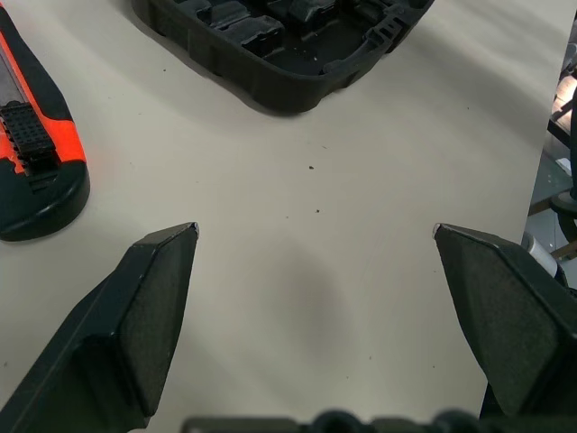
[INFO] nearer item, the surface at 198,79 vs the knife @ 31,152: knife @ 31,152
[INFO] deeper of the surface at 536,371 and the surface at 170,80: surface at 170,80
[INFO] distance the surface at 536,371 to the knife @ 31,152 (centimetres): 15.4
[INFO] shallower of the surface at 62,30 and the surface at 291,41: surface at 62,30
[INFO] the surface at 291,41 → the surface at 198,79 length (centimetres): 7.3
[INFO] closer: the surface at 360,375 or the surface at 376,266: surface at 360,375
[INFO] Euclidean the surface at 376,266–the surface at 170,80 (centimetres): 13.1
